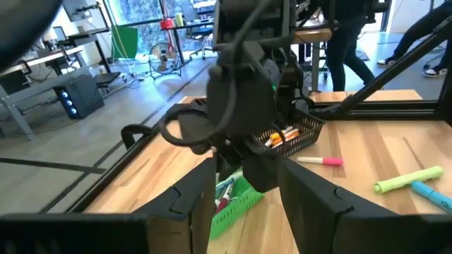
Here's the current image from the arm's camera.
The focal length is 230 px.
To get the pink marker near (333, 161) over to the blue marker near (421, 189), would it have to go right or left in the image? right
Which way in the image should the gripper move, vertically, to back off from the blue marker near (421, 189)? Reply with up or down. up
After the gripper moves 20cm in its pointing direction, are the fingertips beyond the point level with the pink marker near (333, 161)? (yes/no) no
